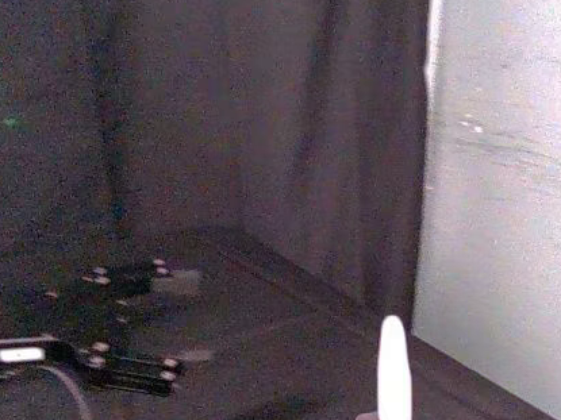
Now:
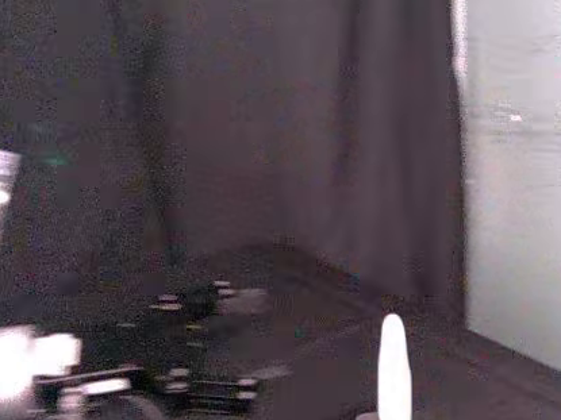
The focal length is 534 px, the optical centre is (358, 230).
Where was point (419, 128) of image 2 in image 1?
[384, 130]
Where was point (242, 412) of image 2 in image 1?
[162, 392]
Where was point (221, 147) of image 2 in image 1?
[181, 127]
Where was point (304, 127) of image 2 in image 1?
[269, 116]
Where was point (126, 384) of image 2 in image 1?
[41, 354]
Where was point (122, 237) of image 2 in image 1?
[69, 207]
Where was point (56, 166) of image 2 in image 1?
[11, 128]
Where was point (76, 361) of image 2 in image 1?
out of view
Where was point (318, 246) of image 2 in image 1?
[272, 237]
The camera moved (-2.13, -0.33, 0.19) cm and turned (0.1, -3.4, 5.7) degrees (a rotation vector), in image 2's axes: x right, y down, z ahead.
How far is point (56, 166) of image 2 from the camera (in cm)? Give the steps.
Same point in image 1: (11, 128)
Lens distortion: small
With the camera's turn undone = (11, 128) rotated by (-0.1, 3.4, -5.7) degrees = (47, 165)
Parallax in x = 47 - 56 = -9 px, too small to triangulate
Depth ~ 68.1 cm
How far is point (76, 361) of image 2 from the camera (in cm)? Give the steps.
Same point in image 1: out of view, so can't triangulate
Depth ~ 32.8 cm
